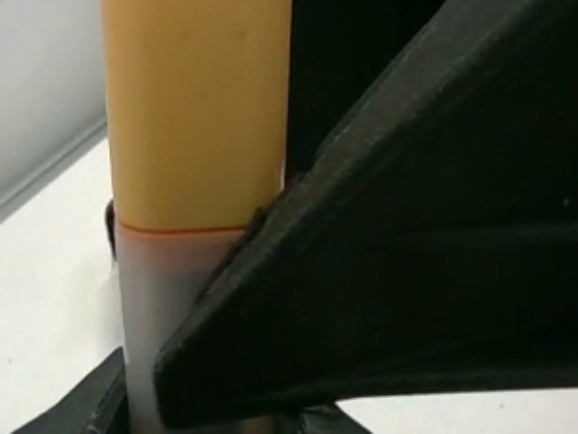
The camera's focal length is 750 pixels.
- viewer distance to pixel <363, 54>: 14.6cm.
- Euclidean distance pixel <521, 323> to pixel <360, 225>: 3.0cm.
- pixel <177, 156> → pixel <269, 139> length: 1.3cm.
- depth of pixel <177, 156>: 10.0cm.
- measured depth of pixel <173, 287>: 10.6cm.
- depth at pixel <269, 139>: 10.3cm.
